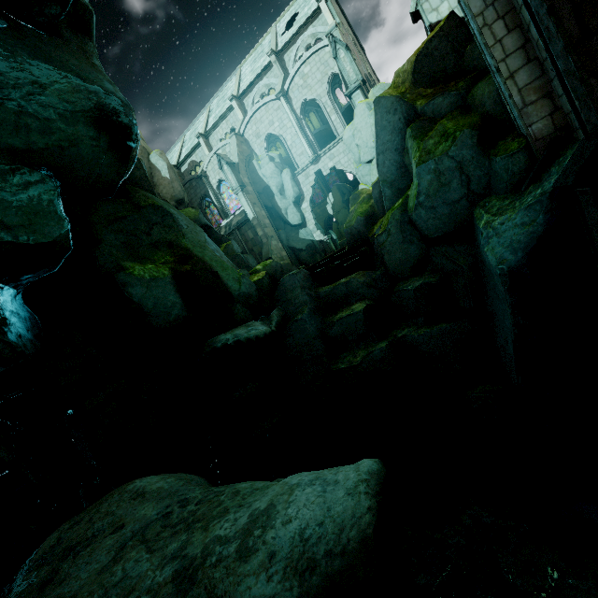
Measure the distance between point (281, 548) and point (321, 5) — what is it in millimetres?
35493

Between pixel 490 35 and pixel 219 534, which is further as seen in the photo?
pixel 490 35

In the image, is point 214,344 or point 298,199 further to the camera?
point 298,199

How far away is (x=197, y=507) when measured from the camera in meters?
4.26

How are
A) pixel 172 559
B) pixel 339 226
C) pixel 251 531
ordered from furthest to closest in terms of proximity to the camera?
pixel 339 226, pixel 172 559, pixel 251 531

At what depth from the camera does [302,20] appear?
91.7 feet

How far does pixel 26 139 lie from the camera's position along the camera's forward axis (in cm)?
645

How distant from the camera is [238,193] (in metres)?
26.0

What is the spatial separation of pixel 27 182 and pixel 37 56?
2.95 meters

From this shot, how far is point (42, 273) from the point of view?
7926 mm

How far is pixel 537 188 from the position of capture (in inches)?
218

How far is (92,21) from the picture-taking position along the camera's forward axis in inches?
374

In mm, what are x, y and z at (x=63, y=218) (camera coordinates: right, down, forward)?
(-5668, -1942, 7184)

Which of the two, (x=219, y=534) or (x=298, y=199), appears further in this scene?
(x=298, y=199)

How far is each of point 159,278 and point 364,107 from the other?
1760cm

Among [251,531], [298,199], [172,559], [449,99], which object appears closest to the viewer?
[251,531]

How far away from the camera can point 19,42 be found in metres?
6.68

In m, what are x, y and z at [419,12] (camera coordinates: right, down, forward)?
(4.05, -9.67, 10.09)

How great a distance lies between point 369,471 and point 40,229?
8.15m

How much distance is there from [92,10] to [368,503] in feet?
47.5

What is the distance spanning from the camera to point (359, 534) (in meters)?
2.74

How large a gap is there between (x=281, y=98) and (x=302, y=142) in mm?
4069

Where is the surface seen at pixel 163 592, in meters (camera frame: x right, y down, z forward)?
(-1.38, 2.98, 3.03)
